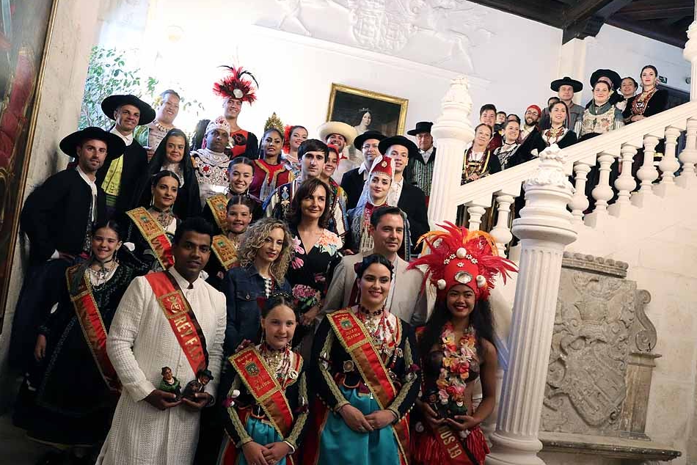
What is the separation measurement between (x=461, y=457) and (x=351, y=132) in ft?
12.0

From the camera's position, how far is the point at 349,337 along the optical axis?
307 cm

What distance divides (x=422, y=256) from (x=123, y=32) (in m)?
6.48

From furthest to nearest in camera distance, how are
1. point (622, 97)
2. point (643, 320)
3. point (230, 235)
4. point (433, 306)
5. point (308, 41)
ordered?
point (308, 41)
point (622, 97)
point (643, 320)
point (230, 235)
point (433, 306)

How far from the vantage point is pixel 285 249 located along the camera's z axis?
3.47m

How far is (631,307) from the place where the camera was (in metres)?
4.65

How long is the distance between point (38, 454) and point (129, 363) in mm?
1302

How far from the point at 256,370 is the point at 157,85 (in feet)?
21.1

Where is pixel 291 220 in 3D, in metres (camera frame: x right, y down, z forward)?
(-0.33, -0.07, 3.90)

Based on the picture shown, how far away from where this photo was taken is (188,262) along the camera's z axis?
3.03m

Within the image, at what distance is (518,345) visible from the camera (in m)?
3.41

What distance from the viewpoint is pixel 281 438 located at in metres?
2.87

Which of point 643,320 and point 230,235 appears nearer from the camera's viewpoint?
point 230,235

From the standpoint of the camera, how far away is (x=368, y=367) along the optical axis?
3.04m

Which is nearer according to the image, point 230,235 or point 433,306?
point 433,306

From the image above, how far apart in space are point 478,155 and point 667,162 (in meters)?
1.49

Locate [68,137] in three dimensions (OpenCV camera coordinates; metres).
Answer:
(-1.77, -0.60, 4.25)

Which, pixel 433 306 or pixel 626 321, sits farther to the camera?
pixel 626 321

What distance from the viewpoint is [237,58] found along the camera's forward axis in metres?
9.24

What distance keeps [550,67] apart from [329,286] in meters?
8.42

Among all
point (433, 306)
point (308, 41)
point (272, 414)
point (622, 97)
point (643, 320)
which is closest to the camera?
point (272, 414)

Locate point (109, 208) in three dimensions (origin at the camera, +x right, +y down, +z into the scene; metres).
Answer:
(-1.63, -0.16, 4.57)

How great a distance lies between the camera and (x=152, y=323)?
2946 mm
